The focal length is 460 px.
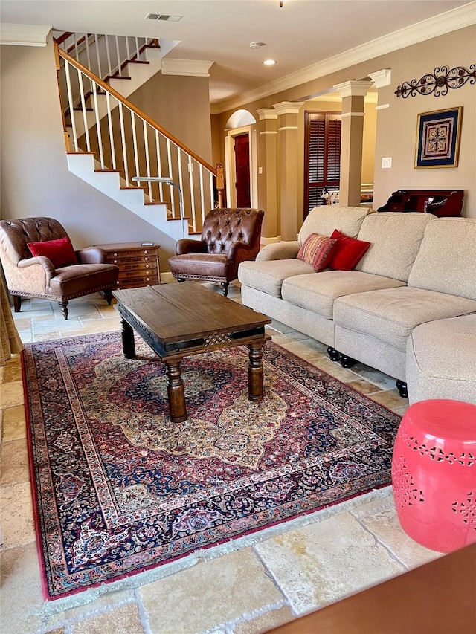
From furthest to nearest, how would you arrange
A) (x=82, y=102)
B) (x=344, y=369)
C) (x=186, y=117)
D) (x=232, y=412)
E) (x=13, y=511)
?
(x=186, y=117) > (x=82, y=102) > (x=344, y=369) > (x=232, y=412) > (x=13, y=511)

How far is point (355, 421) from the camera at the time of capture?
7.71ft

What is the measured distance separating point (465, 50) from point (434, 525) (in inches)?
192

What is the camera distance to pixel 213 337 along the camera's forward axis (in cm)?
239

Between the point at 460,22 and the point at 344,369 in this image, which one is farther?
the point at 460,22

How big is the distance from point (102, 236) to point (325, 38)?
357cm

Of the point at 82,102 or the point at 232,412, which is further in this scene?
the point at 82,102

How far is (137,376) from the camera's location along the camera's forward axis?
2998 mm

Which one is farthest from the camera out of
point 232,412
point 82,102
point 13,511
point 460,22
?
point 82,102

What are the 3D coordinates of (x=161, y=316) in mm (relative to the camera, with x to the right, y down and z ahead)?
(-445, -4, 2635)

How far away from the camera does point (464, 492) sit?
143 centimetres

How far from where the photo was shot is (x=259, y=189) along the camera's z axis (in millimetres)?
9219

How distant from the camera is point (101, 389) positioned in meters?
2.84

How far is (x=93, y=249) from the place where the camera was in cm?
488

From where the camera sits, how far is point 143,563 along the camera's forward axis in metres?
1.51

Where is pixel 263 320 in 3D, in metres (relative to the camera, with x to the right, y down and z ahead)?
(0.14, 0.02, 2.50)

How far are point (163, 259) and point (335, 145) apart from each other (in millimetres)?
4951

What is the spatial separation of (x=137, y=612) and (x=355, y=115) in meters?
6.55

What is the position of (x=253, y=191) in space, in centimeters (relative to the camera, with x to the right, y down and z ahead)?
(32, -266, 964)

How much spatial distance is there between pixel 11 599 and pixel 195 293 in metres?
2.09

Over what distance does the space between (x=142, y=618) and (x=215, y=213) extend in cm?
478

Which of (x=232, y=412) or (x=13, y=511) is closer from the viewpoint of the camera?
(x=13, y=511)

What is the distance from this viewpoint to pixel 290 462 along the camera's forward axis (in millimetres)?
2039
